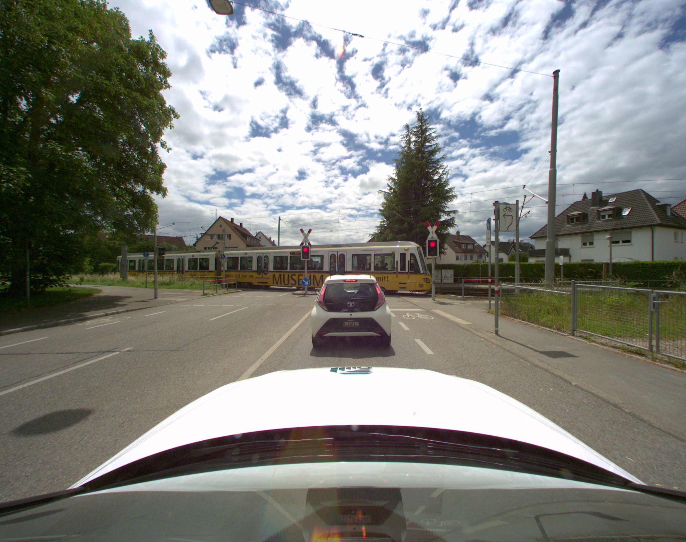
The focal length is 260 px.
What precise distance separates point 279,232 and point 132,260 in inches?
725

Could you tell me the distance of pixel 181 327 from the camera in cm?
724

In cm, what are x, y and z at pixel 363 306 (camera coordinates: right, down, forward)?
(31, 73, 506)

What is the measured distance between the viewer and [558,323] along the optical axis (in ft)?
19.8

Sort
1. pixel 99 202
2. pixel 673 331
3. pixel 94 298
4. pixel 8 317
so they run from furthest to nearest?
pixel 94 298, pixel 99 202, pixel 8 317, pixel 673 331

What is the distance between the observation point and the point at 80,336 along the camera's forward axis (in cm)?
631

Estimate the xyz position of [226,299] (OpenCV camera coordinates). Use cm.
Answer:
(-701, 169, 1479)

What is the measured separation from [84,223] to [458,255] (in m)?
59.1

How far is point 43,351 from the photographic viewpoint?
5.21 metres

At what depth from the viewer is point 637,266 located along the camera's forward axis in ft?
67.2

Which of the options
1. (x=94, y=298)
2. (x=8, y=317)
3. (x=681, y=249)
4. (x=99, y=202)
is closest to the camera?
(x=8, y=317)

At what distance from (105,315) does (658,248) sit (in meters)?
44.1

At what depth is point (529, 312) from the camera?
23.7 ft

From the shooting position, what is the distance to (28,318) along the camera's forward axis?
8.41 m

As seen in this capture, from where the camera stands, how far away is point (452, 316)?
8.51 metres

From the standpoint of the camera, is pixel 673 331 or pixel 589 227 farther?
pixel 589 227

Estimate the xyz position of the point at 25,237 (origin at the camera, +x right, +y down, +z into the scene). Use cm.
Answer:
(-1280, -127, 1019)

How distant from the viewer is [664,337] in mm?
5190

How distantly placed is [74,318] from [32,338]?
2.71 m

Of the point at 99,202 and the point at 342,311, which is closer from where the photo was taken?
the point at 342,311

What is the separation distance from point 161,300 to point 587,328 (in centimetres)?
1732

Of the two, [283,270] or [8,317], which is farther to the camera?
[283,270]

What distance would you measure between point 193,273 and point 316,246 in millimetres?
14384
